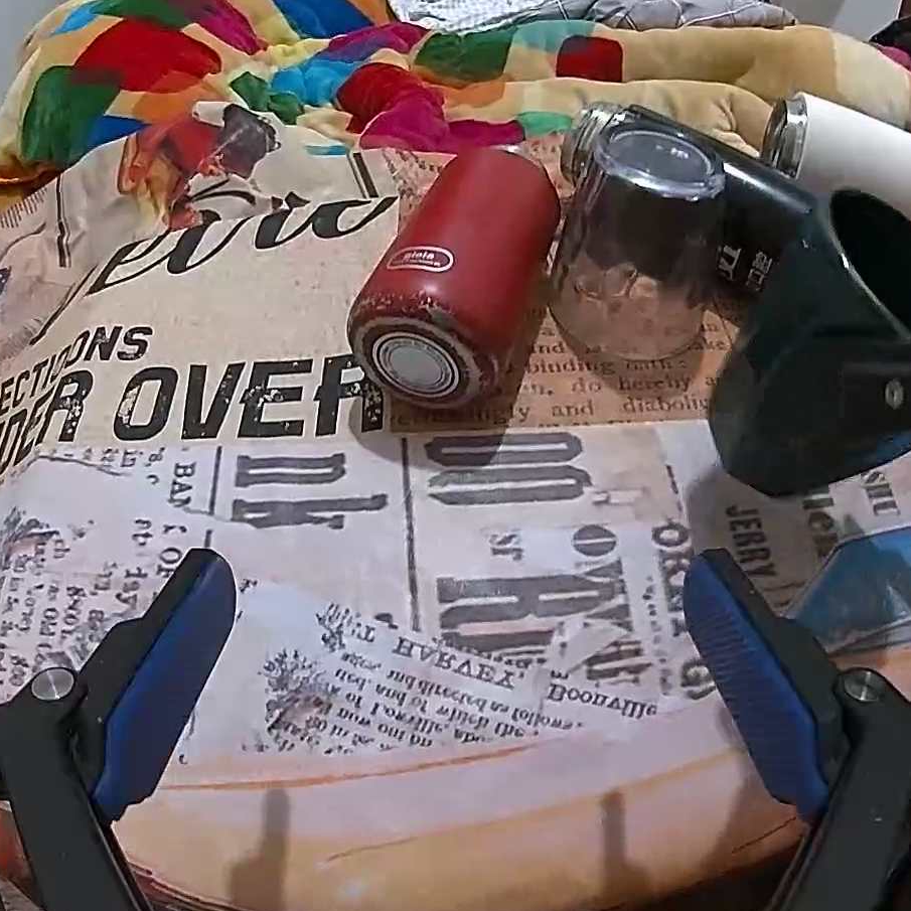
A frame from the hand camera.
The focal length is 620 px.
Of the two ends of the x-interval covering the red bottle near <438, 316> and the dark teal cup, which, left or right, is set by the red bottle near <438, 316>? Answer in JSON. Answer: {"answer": "left"}
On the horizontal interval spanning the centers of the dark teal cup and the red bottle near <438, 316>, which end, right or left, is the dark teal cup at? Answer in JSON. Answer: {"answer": "right"}
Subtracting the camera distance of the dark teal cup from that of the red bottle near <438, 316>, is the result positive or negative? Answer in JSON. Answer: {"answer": "positive"}
